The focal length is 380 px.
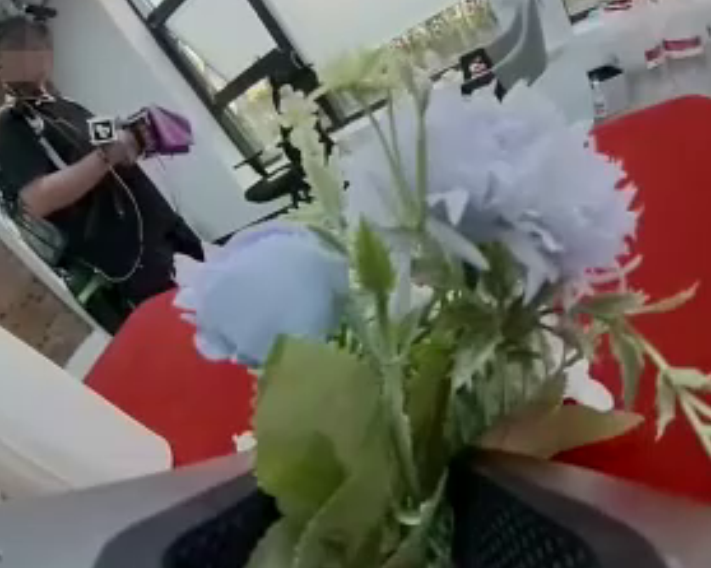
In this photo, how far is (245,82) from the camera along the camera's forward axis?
2779mm

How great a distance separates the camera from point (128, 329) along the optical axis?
0.58 meters

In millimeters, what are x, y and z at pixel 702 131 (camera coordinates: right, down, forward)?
(243, -107, 199)

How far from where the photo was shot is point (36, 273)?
2.63 meters

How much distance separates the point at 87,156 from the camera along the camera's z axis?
924 mm

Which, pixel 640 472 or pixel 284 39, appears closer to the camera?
pixel 640 472

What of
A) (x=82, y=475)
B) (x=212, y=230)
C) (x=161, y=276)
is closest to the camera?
(x=82, y=475)

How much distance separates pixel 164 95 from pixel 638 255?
336.6 centimetres

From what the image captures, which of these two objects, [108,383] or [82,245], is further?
[82,245]

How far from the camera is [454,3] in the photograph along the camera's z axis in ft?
6.68

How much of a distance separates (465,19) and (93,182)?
7.570 feet

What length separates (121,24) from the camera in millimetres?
2368

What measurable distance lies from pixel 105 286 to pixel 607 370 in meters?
1.27

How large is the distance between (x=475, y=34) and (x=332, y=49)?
0.98 m

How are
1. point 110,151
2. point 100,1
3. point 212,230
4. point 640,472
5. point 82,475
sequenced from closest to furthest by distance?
point 640,472, point 82,475, point 110,151, point 100,1, point 212,230

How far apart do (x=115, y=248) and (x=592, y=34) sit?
2228 millimetres

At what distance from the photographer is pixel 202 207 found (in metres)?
3.44

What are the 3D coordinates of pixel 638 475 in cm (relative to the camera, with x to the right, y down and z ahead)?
(10.5, 7.5, 11.7)

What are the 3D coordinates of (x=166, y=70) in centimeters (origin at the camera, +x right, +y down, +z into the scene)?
(-152.8, -167.3, 268.8)

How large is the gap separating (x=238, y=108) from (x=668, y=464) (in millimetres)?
3448

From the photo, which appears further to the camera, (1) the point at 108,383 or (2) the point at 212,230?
(2) the point at 212,230

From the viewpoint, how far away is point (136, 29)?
2.47 m

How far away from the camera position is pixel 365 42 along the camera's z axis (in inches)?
92.73
